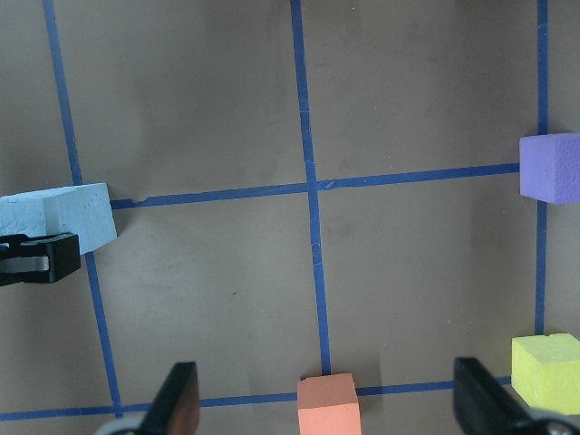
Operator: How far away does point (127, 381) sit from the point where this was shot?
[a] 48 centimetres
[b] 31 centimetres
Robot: a
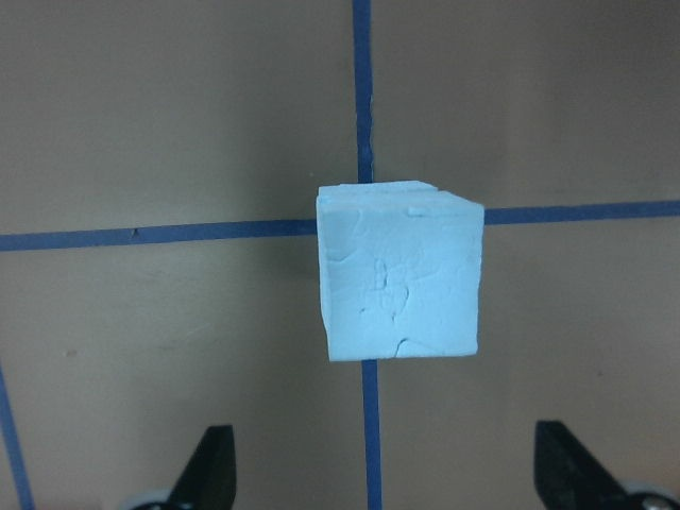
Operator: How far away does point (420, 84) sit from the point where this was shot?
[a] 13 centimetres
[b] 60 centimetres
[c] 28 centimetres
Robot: c
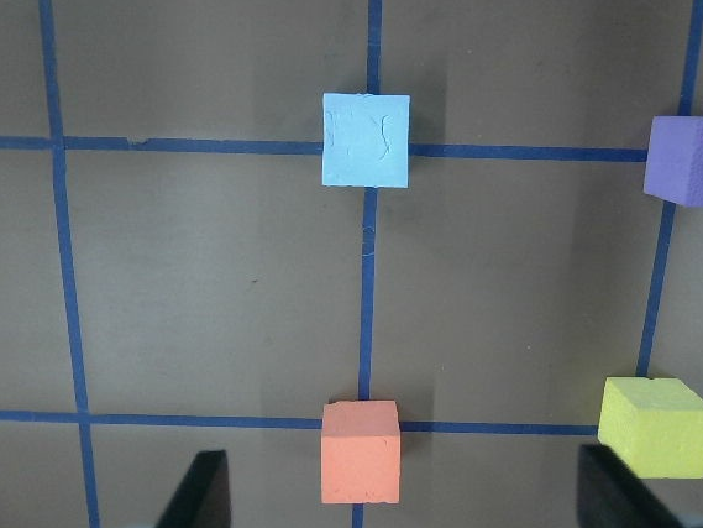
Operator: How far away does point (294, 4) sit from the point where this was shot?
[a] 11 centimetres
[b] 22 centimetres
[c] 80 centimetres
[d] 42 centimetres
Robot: d
